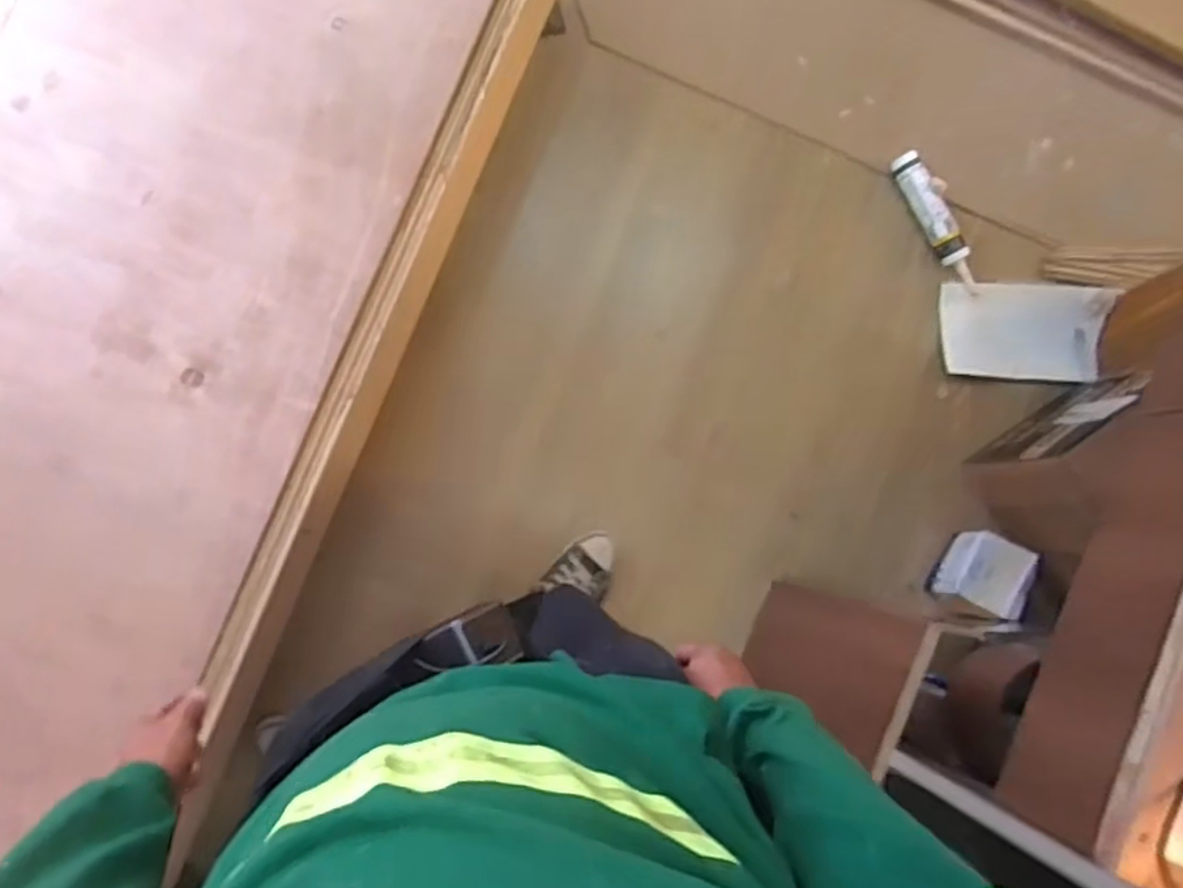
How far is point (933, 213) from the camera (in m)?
1.416
